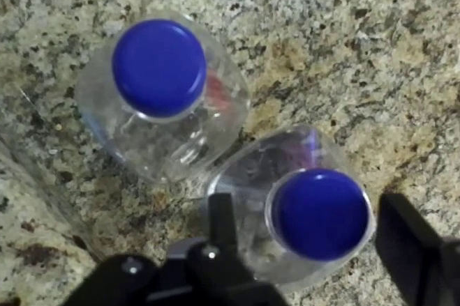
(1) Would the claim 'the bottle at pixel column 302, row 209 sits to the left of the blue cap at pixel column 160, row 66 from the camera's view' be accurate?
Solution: no
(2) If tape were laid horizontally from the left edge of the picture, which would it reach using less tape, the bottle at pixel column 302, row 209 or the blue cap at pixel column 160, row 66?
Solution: the blue cap
